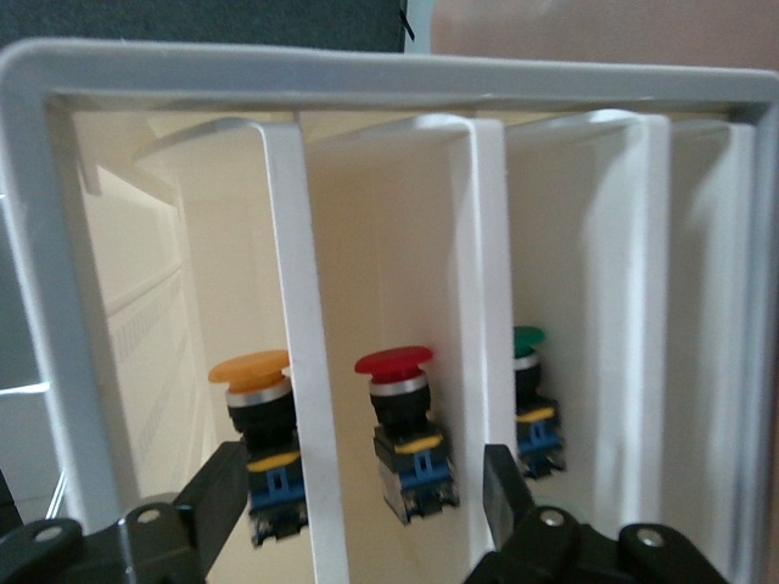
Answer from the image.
**Question:** How far does the orange-yellow button at [250, 371] sit to either side of the jaws in inches?
**Answer:** Roughly 1.9 inches left.

**Question:** Are the gripper fingertips closer than 1.6 inches to the red button at [392, 361]?
**Answer:** No.

**Question:** How much farther forward along the gripper's axis is the orange-yellow button at [250, 371] than the fingertips in inches?
**Answer:** 1.3 inches forward.

**Question:** In the wrist cam view, is the orange-yellow button at [250, 371] up or down from where the gripper points, and by how much in inches?
**Answer:** I'd say 1.1 inches up.

